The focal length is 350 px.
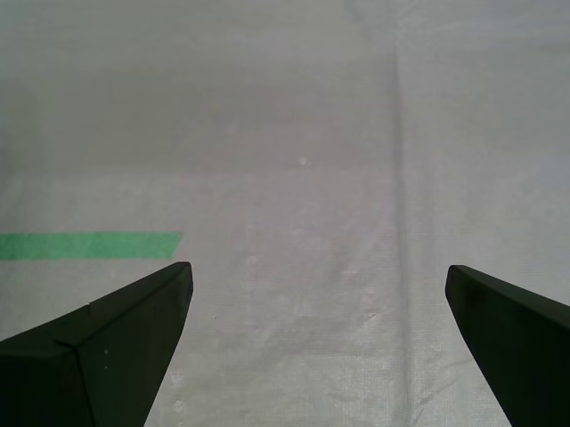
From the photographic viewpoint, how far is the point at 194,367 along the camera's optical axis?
0.240 metres

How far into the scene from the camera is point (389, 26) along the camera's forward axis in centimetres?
26.6

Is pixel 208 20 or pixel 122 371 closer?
pixel 122 371

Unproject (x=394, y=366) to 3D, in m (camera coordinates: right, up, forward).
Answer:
(0.073, -0.108, 0.244)

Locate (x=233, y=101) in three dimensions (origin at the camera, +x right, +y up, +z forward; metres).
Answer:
(-0.043, 0.085, 0.257)

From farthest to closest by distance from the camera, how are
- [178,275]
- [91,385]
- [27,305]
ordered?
[27,305] → [178,275] → [91,385]

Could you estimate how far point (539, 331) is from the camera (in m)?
0.071

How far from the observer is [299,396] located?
240mm

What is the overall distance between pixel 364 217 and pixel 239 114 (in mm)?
121

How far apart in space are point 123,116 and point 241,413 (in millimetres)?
231

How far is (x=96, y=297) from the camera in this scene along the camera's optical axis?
0.243 metres

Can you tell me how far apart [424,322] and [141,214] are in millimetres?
220

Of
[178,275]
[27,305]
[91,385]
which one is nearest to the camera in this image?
[91,385]

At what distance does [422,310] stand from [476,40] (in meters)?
0.214

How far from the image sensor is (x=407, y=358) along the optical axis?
24.5 cm

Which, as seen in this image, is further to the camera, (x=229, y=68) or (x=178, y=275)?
(x=229, y=68)

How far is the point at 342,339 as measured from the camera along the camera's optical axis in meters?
0.245

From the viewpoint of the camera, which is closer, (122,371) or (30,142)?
(122,371)

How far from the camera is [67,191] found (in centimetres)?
24.9

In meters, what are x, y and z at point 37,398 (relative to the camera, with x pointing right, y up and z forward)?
(-0.037, -0.026, 0.049)

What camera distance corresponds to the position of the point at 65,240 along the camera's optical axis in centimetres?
24.6

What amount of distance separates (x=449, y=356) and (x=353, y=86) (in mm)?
212

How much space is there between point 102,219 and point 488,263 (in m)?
0.287
